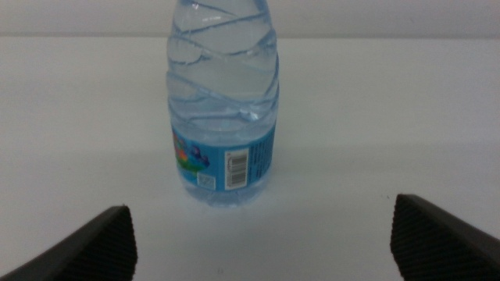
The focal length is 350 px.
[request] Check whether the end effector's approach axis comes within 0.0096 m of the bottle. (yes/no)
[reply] no
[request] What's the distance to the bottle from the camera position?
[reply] roughly 0.205 m
